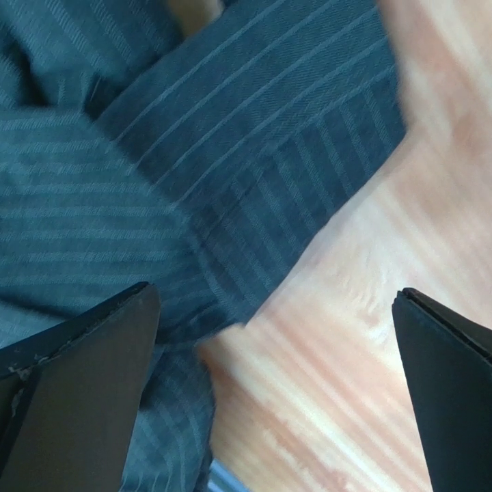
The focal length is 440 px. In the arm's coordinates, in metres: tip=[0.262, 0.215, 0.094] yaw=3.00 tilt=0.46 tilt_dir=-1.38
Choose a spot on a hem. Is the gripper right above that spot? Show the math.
Hem: pixel (255, 215)
Spot straight below the gripper: (298, 219)
Offset right in the image ≈ -0.020 m
Offset up in the image ≈ 0.003 m
Image right, in the arm's axes = (cos(yaw), sin(yaw)) = (cos(3.00), sin(3.00)) = (-0.990, 0.141)
Image up, in the arm's axes = (-sin(yaw), cos(yaw)) = (-0.141, -0.990)
Move = offset right * image right + offset up * image up = -0.020 * (-0.990, 0.141) + 0.003 * (-0.141, -0.990) = (0.019, -0.006) m
Target = tip + move = (0.262, 0.215) + (0.019, -0.006) = (0.281, 0.209) m
Length of the move = sqrt(0.019^2 + (-0.006)^2) = 0.01992 m
Lined up (within 0.02 m)? 0.01992 < 0.02, so yes
